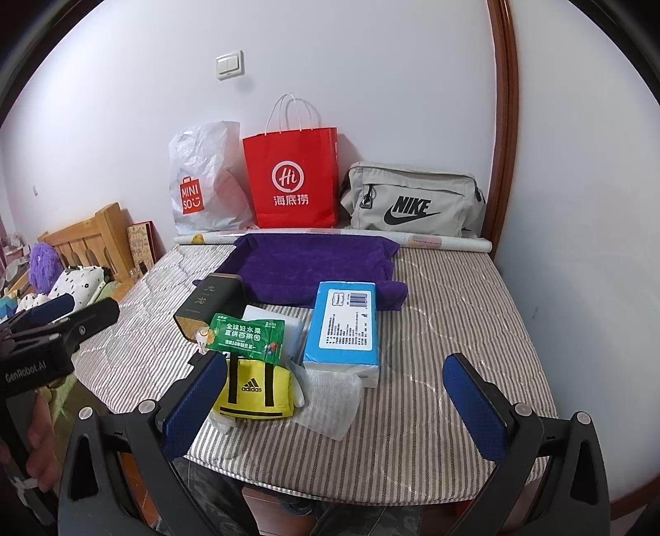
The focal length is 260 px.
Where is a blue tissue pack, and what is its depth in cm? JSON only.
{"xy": [342, 337], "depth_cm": 31.0}
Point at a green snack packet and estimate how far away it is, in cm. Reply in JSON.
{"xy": [255, 339], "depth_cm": 31.2}
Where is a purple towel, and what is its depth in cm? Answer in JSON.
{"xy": [280, 269], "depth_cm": 53.7}
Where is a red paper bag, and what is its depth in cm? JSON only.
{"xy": [292, 166], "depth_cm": 58.8}
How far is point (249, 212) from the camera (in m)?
0.692
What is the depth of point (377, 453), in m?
0.241
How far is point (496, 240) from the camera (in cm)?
70.1
